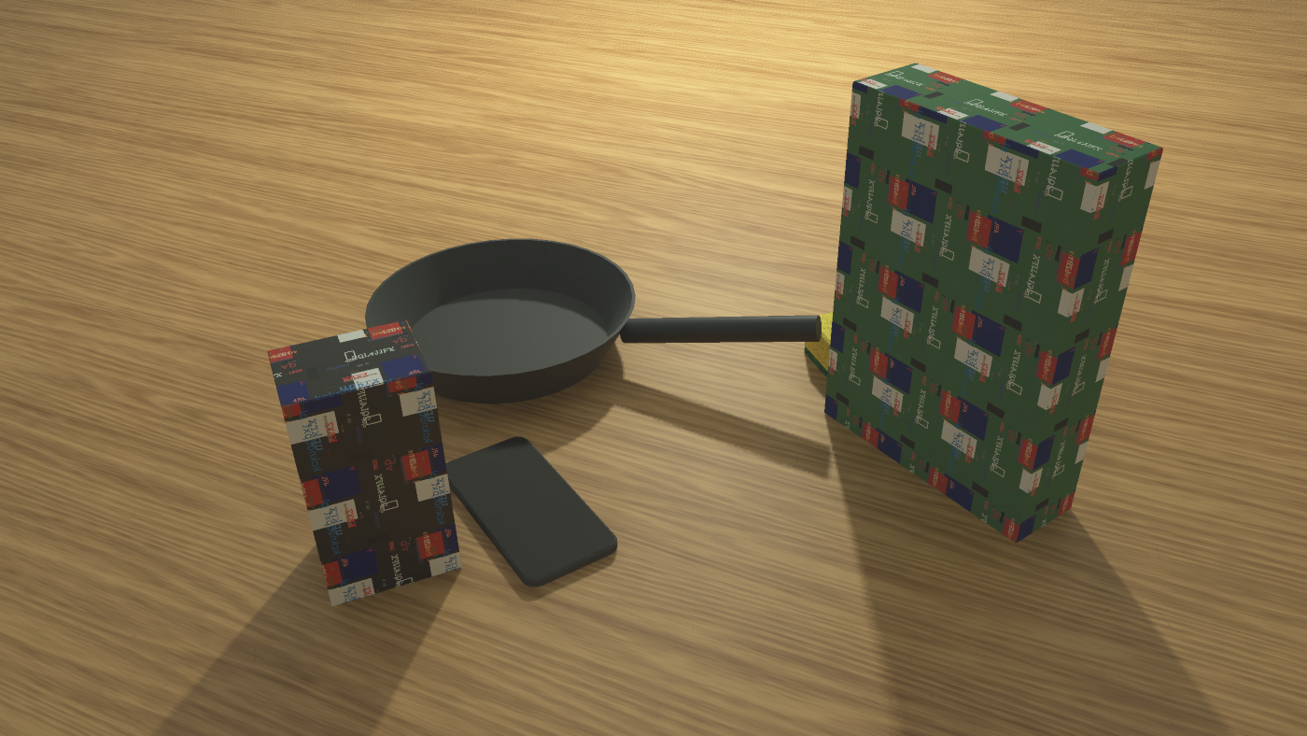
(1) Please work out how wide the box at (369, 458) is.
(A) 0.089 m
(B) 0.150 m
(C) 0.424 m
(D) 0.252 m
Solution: A
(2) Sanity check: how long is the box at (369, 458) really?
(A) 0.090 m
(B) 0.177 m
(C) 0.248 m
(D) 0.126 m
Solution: B
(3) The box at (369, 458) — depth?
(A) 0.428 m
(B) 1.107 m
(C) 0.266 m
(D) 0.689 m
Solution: D
